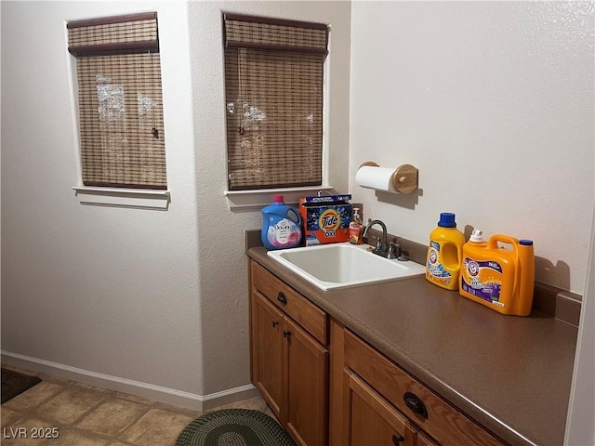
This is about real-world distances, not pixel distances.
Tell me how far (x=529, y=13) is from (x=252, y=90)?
123 centimetres

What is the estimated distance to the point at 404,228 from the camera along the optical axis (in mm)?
1968

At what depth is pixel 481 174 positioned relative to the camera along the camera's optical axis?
5.06 ft

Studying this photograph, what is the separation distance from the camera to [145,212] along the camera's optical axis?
7.29 feet

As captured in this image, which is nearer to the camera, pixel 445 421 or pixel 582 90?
pixel 445 421

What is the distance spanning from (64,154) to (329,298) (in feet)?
5.53

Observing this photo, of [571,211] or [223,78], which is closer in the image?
[571,211]

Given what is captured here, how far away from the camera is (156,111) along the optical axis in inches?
84.4

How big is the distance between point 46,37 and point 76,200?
0.83 m

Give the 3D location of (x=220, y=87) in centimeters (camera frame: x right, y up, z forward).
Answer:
(-35, 63, 207)

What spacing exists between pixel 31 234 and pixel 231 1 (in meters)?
1.68

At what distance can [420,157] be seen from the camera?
183 centimetres

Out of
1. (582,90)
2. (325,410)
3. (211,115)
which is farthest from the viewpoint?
(211,115)

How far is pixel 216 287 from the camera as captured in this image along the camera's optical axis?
2211 mm

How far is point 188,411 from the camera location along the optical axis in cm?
229

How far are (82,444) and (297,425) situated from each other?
40.3 inches

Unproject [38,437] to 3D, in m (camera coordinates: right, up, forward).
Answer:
(-1.21, -1.00, 2.09)

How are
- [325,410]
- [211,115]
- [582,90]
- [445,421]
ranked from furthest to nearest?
[211,115], [325,410], [582,90], [445,421]

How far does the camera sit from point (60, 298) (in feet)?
8.19

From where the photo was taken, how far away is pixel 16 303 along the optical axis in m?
2.62

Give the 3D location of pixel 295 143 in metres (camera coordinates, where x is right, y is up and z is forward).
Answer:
(-0.01, 0.41, 2.29)

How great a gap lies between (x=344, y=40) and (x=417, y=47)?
1.83 ft

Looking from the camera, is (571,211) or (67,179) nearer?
(571,211)
